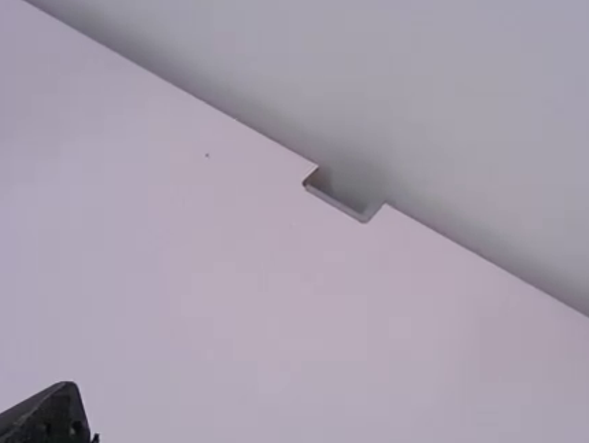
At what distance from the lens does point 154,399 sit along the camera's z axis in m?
0.32

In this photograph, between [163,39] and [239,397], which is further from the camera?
[163,39]

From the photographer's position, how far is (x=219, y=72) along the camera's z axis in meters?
0.51

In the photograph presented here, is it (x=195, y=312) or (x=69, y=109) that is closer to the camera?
(x=195, y=312)

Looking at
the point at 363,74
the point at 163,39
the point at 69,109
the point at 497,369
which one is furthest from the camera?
the point at 163,39

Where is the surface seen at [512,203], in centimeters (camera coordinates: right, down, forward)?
(16.5, -1.4, 39.2)

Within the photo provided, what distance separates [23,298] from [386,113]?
283 mm

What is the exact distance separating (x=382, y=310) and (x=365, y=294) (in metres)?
0.02

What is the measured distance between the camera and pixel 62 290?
1.176 ft

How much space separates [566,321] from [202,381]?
25.9cm

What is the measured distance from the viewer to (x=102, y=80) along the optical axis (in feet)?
1.68

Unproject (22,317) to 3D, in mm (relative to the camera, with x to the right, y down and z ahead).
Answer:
(-164, 58, 343)

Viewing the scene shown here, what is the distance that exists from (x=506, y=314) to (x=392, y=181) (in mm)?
144

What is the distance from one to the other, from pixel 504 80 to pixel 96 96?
0.35 meters

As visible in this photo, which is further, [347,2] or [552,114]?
[347,2]

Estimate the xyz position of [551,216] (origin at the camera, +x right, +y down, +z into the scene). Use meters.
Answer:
(0.189, -0.004, 0.378)

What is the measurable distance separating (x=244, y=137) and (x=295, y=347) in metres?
0.21

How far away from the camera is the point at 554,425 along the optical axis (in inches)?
12.67

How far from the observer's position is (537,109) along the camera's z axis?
0.34 m

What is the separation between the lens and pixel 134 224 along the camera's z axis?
0.40m

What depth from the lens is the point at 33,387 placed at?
31.5 cm

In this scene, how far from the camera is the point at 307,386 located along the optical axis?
328mm

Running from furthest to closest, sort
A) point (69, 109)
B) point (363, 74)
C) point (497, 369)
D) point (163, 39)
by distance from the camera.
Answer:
point (163, 39) → point (69, 109) → point (363, 74) → point (497, 369)
